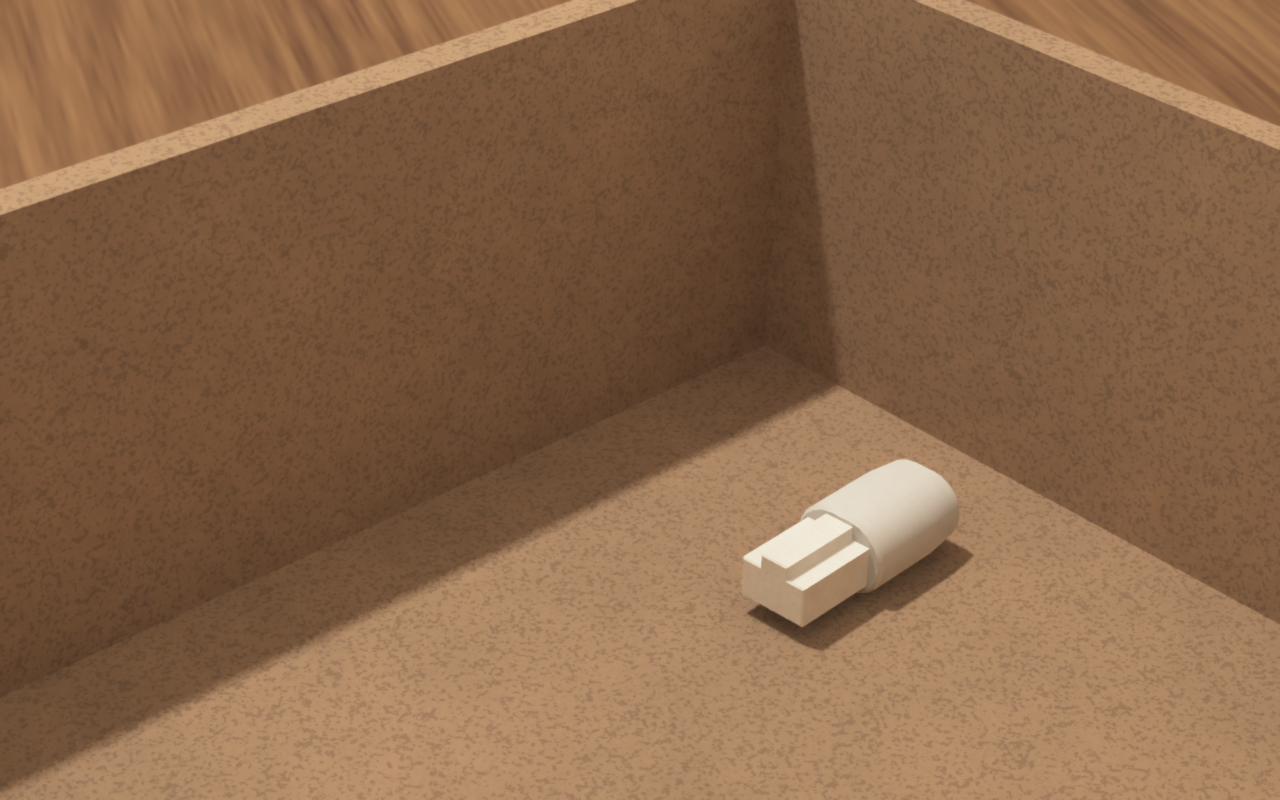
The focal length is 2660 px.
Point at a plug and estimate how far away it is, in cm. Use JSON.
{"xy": [852, 541], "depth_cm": 38.8}
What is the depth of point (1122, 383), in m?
0.40
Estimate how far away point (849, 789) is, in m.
0.35
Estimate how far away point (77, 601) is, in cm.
37.0
